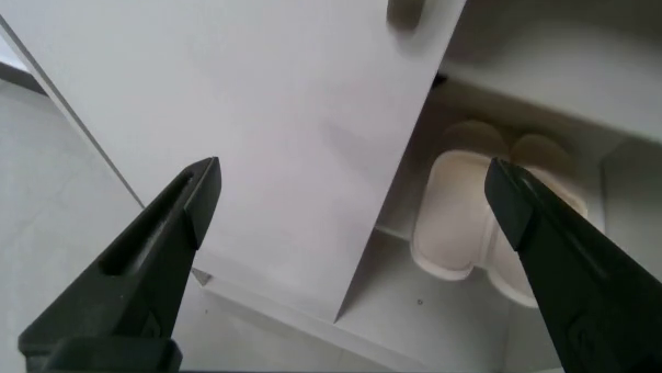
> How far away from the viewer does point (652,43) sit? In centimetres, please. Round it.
Approx. 21 centimetres
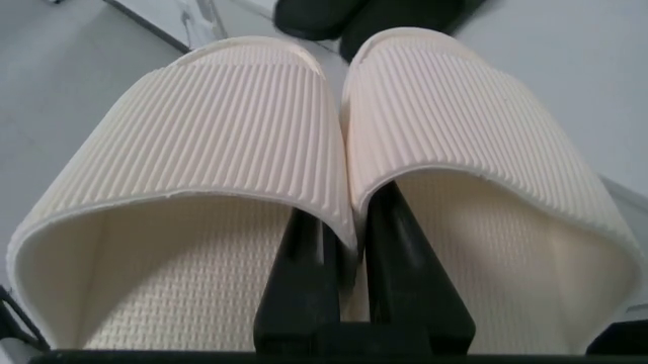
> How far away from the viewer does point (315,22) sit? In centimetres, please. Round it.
Approx. 35 centimetres
